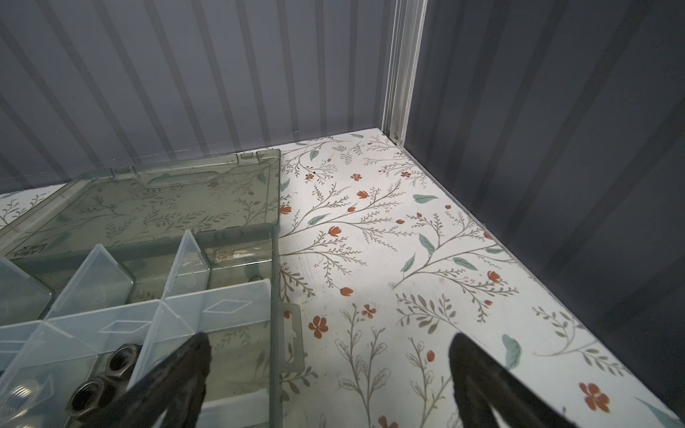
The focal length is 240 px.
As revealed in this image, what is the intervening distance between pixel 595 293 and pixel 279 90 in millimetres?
469

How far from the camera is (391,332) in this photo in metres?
0.20

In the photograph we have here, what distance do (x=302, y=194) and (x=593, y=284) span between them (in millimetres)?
319

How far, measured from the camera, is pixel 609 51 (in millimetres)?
185

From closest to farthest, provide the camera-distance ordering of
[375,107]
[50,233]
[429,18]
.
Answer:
[50,233], [429,18], [375,107]

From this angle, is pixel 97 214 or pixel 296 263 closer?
pixel 296 263

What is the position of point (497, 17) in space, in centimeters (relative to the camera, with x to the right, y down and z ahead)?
(18.4, -19.6, 26.4)

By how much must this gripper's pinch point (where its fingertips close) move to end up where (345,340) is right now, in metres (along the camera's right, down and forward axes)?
(0.014, 0.051, 0.103)

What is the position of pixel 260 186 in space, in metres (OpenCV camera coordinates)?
(-0.101, -0.030, 0.352)

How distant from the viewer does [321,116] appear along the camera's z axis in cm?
46.3

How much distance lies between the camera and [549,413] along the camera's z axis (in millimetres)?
61

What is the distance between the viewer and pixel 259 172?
376 millimetres

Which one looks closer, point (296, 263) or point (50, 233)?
point (296, 263)

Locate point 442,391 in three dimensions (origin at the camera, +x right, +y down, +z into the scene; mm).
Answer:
(80, 122, 171)

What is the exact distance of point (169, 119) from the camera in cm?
39.8

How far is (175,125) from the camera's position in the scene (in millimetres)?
405

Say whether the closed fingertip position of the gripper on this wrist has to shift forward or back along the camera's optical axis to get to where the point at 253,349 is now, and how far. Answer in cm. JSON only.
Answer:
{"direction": "forward", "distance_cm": 9.9}

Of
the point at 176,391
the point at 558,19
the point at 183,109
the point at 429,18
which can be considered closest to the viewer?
the point at 176,391

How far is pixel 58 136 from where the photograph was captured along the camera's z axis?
371mm

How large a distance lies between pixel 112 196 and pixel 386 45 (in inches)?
19.05

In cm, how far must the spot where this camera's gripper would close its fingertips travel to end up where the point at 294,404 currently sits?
11.0

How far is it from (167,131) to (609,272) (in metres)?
0.59

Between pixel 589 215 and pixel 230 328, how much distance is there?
333 mm

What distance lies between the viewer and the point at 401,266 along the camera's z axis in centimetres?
24.6

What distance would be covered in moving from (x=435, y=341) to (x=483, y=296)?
67 mm

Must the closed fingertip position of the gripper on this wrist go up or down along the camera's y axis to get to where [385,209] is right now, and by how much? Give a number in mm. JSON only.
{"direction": "up", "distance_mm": 49}

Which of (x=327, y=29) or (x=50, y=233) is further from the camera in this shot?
(x=327, y=29)
